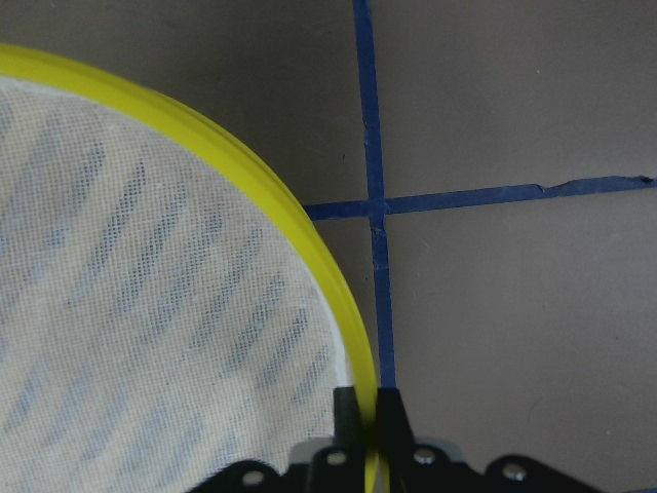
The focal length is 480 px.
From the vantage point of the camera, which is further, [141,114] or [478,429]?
[478,429]

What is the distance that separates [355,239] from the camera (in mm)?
295

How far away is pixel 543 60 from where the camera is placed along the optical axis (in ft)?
0.91

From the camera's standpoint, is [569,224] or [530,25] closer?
[530,25]

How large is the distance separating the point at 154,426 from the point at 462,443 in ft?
0.76

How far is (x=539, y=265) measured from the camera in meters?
0.30

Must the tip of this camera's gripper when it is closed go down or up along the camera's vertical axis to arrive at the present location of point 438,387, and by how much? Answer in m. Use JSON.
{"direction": "down", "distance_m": 0.036}

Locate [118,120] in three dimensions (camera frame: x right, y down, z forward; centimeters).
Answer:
(-6.2, -3.7, 13.9)

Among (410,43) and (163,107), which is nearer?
(163,107)

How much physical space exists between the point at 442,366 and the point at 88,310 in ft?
0.75

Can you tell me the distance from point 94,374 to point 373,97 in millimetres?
203

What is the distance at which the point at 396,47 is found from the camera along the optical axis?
0.892ft

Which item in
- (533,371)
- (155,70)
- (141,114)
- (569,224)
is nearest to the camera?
(141,114)

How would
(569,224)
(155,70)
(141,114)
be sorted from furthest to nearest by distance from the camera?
1. (569,224)
2. (155,70)
3. (141,114)

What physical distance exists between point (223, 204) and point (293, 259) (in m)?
0.03

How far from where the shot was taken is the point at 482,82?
0.911ft

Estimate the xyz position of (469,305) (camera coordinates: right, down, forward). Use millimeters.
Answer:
(90, 37, 308)

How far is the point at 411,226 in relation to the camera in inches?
11.62

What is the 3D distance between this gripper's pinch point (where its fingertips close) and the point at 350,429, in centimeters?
3.1

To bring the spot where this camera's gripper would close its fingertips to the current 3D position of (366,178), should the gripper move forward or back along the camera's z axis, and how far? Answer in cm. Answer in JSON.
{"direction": "forward", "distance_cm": 12.7}

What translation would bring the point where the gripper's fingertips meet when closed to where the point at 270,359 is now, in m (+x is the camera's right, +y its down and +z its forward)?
(-0.033, -0.018, 0.008)

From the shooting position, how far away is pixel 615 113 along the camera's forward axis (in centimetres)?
28.5

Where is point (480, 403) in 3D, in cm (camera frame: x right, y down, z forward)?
(10.3, 10.6, 32.5)

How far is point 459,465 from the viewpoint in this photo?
113 mm

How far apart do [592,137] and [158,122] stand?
263 mm

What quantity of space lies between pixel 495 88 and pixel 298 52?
0.382 ft

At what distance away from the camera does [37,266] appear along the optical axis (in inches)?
6.07
